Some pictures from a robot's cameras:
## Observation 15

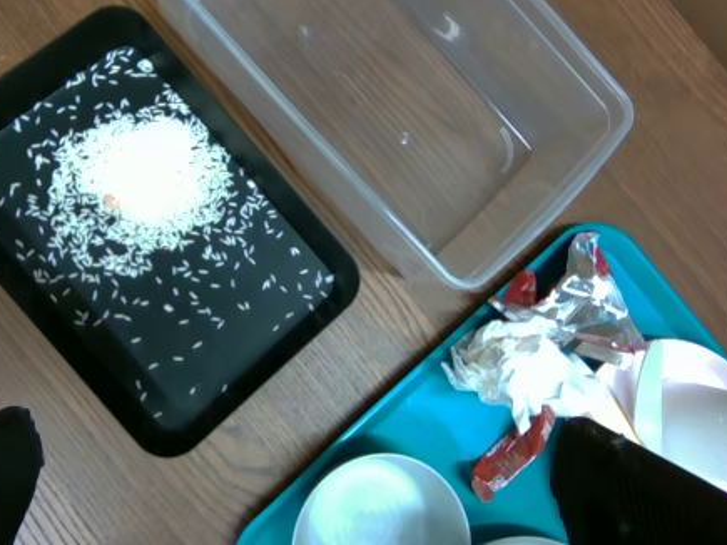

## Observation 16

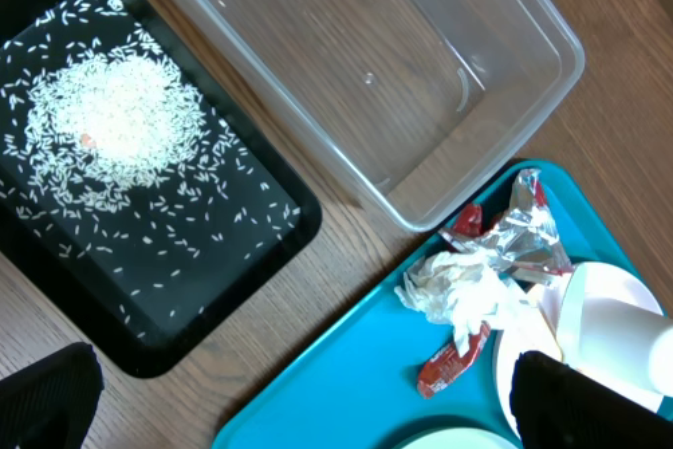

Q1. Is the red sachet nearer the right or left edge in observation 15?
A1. Right.

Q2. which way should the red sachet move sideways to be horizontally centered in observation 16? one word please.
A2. Left.

